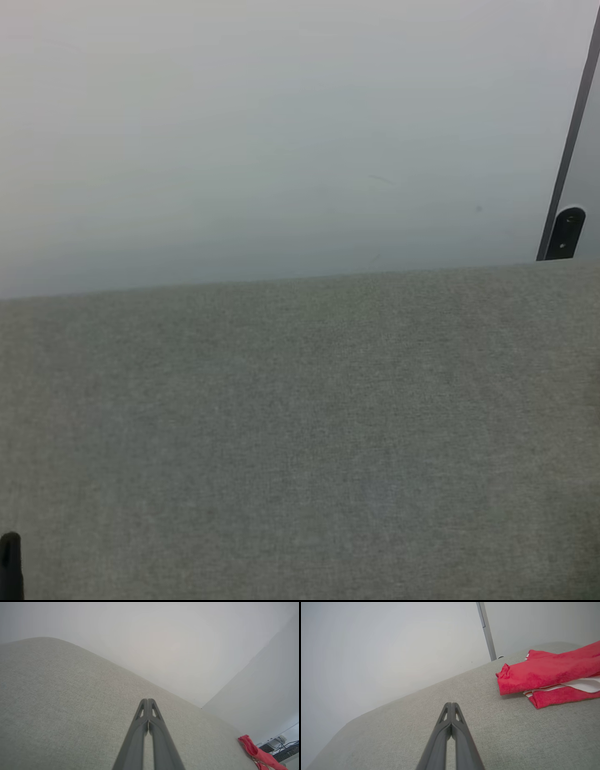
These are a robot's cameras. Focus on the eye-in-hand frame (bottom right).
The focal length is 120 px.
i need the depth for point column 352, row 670 66.3 cm
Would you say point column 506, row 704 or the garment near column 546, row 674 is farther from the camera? Point column 506, row 704
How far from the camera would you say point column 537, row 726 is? 18.2 cm
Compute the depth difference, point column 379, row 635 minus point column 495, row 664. 16.0 cm
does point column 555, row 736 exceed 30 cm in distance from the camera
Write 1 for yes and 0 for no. 0
